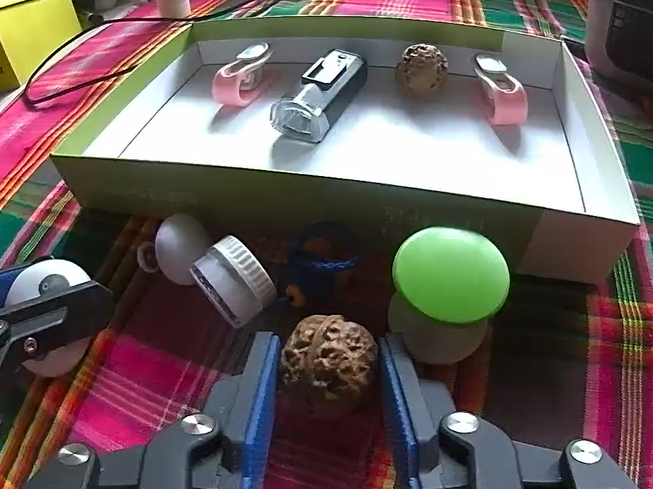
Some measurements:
**Scanning the photo from left to right, which object comes up first: the white knob or the brown walnut?**
the white knob

**Suppose the image is rotated 180 degrees. Which of the brown walnut or the white knob would end up nearer the bottom edge?**
the white knob

**Counting pixel columns from the left edge, does the green-capped mushroom toy come before the middle column?**
no

**Between the green-capped mushroom toy and the image centre, which has the larger pixel x-coordinate, the object or the centre?**
the object

**If the white knob were stacked directly on top of the brown walnut, which way would the white knob have to shift sideways in the image: left or right?**
right

